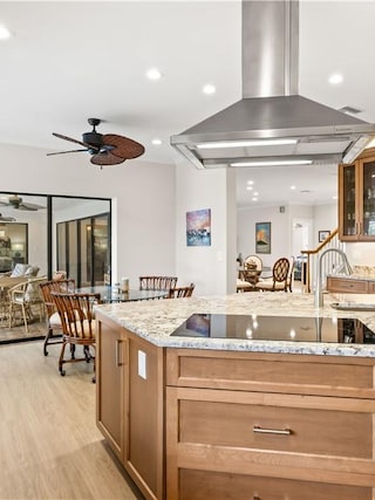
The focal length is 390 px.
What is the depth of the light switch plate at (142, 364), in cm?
180.9
